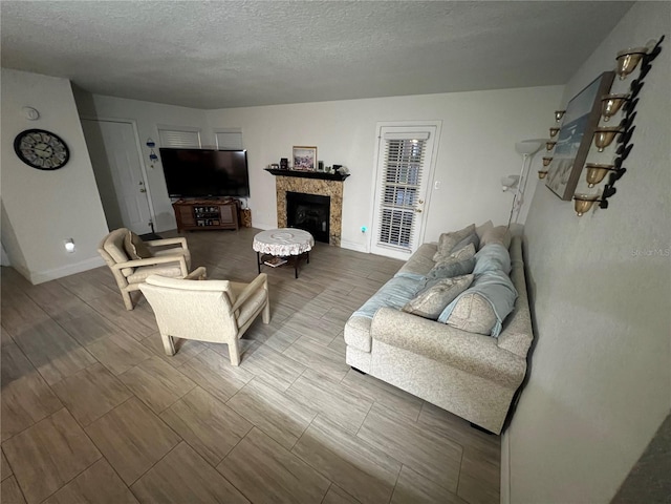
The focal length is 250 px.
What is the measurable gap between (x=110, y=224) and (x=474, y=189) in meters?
6.03

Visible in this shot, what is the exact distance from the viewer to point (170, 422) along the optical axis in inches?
64.2

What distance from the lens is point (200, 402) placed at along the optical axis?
5.80 feet

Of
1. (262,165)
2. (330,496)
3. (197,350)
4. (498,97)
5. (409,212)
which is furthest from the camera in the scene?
(262,165)

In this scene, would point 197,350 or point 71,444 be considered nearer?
point 71,444

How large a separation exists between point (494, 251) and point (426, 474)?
1.60 m

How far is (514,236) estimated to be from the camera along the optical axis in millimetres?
3033

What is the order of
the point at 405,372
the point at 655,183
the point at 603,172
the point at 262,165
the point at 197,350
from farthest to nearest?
the point at 262,165 → the point at 197,350 → the point at 405,372 → the point at 603,172 → the point at 655,183

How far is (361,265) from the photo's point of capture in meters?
4.02

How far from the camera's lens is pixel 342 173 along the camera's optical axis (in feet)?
13.9

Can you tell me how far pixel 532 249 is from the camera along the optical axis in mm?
2260

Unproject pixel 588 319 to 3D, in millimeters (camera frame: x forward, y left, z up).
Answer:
(965, -961, -257)

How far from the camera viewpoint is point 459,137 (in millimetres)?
3375

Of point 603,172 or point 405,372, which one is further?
point 405,372

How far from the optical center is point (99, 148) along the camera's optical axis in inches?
167

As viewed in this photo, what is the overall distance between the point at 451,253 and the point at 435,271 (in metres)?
0.65

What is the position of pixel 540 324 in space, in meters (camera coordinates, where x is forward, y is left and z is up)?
(1.46, -1.18, -0.42)

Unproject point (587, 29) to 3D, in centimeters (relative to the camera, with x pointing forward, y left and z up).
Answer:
(162, -161, 141)

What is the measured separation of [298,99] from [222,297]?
3609mm

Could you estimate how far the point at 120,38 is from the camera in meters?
1.94

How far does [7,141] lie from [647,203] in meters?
5.16

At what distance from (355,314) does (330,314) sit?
2.77ft

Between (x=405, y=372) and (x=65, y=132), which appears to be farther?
(x=65, y=132)
